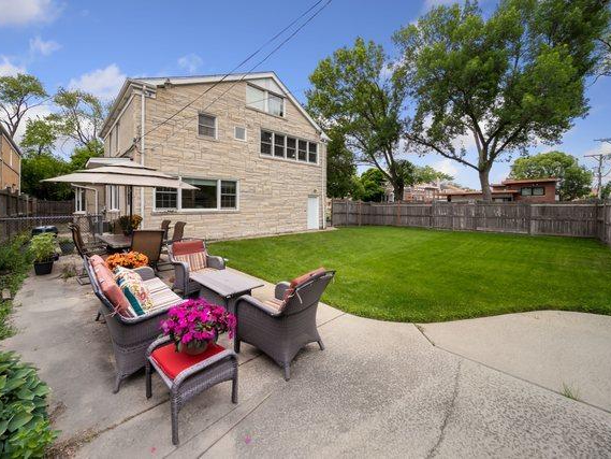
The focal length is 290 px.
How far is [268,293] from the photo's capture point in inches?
218

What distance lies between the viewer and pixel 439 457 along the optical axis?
2088mm

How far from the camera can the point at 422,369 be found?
10.5ft

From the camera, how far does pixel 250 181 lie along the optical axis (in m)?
13.8

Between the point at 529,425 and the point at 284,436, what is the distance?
2.02 m

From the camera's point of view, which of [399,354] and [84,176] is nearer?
[399,354]

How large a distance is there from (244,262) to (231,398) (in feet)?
18.6

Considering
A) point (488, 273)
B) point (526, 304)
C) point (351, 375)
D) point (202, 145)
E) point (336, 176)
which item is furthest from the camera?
point (336, 176)

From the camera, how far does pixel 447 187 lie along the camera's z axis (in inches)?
3109

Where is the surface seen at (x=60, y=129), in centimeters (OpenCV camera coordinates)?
(-2643, -1077, 3030)

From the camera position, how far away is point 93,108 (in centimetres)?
3032

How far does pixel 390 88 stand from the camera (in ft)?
75.7

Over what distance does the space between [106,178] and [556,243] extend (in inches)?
636

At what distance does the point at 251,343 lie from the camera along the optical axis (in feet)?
10.9

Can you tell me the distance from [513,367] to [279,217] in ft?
42.4

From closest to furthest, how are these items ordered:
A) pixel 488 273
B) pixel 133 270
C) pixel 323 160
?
pixel 133 270
pixel 488 273
pixel 323 160

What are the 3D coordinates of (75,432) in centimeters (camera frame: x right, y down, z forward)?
(-178, 157, 218)

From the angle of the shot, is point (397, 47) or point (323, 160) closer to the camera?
point (323, 160)

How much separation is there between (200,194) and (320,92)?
55.8 ft

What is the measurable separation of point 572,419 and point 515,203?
16.9 metres

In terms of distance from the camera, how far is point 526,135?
20026 mm

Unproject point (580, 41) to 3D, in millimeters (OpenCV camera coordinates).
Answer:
(15370, -10531, 16597)

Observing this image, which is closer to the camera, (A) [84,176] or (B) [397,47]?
(A) [84,176]
